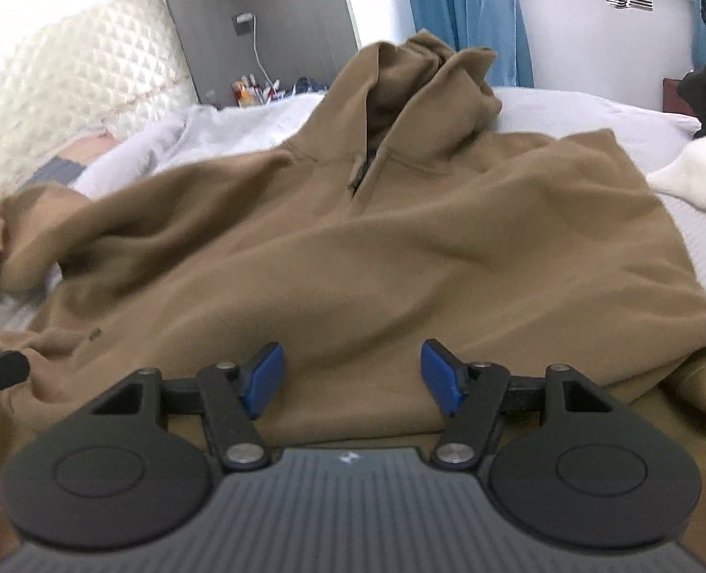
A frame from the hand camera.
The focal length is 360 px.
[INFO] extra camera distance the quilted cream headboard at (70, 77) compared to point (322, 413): 495 millimetres
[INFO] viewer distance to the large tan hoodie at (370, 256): 162 millimetres
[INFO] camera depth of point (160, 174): 315 millimetres
